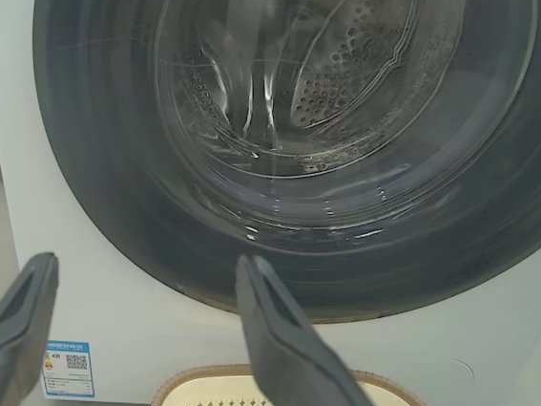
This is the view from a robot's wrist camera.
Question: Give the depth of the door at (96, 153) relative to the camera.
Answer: approximately 370 mm

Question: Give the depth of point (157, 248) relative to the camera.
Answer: approximately 423 mm

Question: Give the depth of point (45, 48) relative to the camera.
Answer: approximately 318 mm

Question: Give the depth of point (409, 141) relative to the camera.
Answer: approximately 484 mm

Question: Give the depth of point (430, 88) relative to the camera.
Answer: approximately 469 mm

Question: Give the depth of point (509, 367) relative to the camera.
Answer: approximately 617 mm

